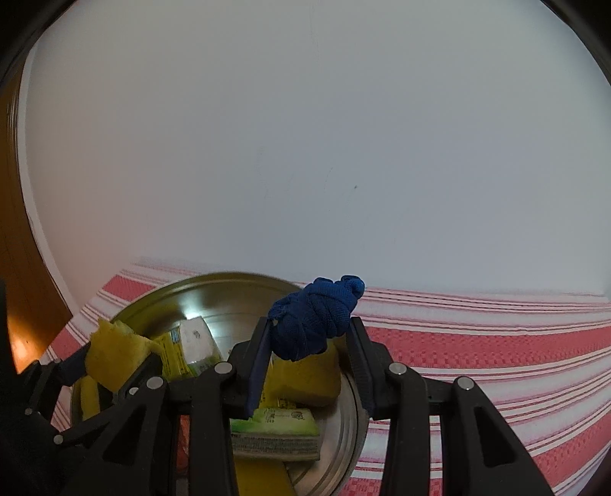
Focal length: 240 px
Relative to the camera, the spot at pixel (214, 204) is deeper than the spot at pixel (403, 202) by 65 millimeters.
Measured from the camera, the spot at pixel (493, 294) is 282 millimeters away.
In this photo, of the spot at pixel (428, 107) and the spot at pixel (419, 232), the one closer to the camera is the spot at pixel (428, 107).
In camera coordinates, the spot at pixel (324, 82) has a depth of 205 millimeters.
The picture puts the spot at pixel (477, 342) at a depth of 221 millimeters.
